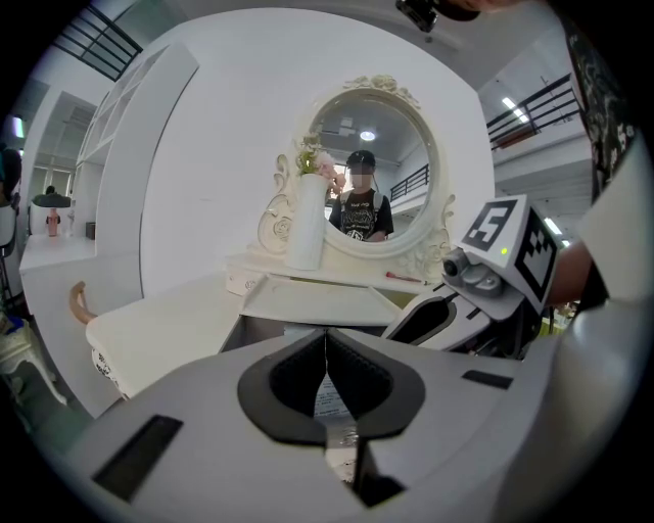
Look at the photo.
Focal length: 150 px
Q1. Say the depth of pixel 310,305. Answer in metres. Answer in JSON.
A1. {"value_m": 0.23}

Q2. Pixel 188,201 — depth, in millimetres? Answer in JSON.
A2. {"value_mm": 456}

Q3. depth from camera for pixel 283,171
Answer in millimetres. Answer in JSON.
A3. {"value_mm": 425}

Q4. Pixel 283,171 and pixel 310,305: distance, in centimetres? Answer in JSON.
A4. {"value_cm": 40}

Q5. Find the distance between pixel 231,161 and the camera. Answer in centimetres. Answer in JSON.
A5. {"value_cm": 43}

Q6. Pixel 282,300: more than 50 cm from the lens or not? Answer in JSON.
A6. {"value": false}

